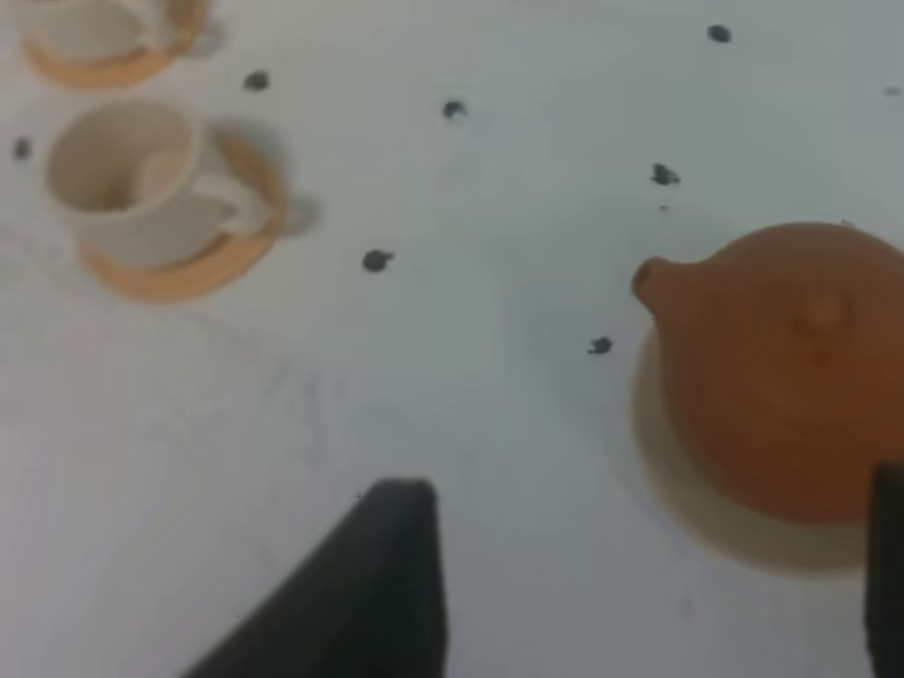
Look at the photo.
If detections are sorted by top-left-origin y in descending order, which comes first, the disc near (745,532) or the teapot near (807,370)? The disc
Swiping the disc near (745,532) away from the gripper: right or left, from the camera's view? Right
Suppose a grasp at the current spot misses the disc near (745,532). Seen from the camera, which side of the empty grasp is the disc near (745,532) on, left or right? Right
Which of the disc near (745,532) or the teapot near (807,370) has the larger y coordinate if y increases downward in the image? The disc
